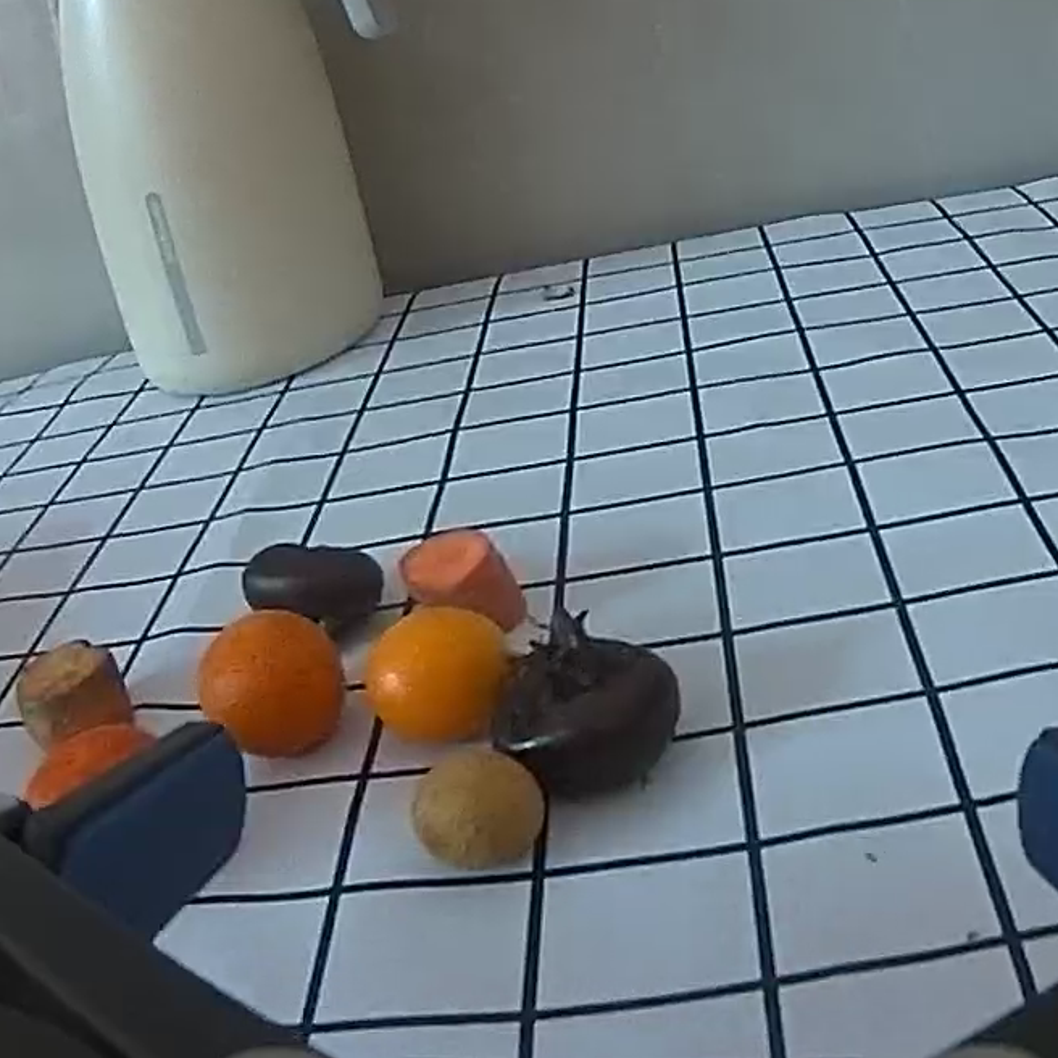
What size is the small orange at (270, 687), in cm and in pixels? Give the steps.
Physical span ≈ 3.7 cm
Endpoints: (270, 610), (270, 755)
Apparent span = 755 − 610 = 145 px
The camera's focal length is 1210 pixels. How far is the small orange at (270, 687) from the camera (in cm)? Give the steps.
Distance from the camera = focal length × physical span / apparent span = 1210 × 3.7 / 145 = 30.9 cm
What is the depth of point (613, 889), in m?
0.240
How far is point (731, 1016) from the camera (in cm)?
20.5
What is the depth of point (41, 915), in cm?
7.1
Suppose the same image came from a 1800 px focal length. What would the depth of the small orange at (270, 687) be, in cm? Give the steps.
Distance from the camera = focal length × physical span / apparent span = 1800 × 3.7 / 145 = 45.9 cm
